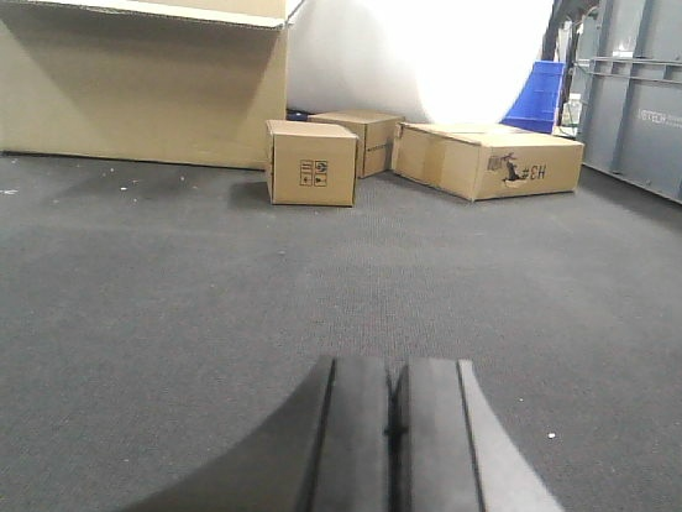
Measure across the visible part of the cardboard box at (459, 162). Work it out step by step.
Actual size ≈ 31.1 cm
Edge pixels: (393, 161), (579, 164)
Size in pixels = √((579 - 393)² + (164 - 161)²) = 186 px
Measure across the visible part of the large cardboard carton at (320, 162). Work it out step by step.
Actual size ≈ 11.2 cm
Edge pixels: (269, 161), (355, 164)
Size in pixels = √((355 - 269)² + (164 - 161)²) = 86 px
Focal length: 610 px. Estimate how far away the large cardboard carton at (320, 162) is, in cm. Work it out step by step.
Distance from the camera = focal length × actual size / size in pixels = 610 × 11.2 / 86 = 79.4 cm
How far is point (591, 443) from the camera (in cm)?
36.5
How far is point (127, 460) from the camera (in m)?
0.32
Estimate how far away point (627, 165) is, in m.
1.13
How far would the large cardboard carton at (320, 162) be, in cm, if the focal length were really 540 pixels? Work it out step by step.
Distance from the camera = focal length × actual size / size in pixels = 540 × 11.2 / 86 = 70.3 cm
